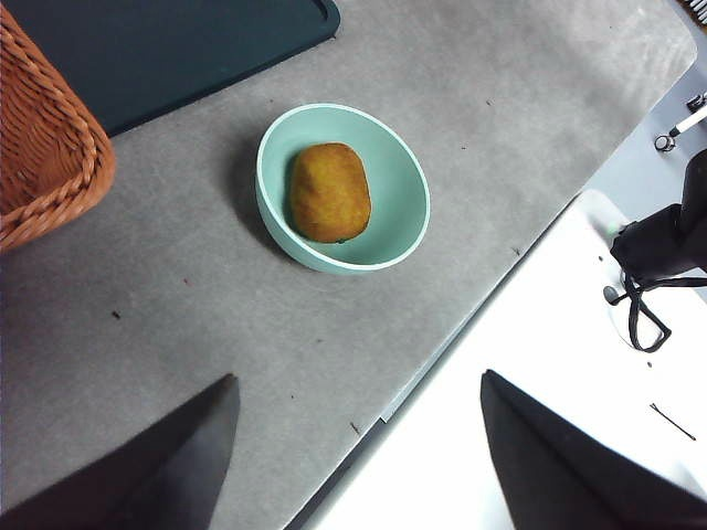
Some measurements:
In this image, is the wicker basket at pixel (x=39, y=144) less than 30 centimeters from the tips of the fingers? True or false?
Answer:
True
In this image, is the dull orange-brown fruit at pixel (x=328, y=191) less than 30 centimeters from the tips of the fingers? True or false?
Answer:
True
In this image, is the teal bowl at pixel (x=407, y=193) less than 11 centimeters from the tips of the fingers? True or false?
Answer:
False
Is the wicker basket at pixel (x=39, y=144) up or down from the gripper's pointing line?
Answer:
Up
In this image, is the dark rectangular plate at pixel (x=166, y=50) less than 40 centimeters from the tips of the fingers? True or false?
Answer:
True
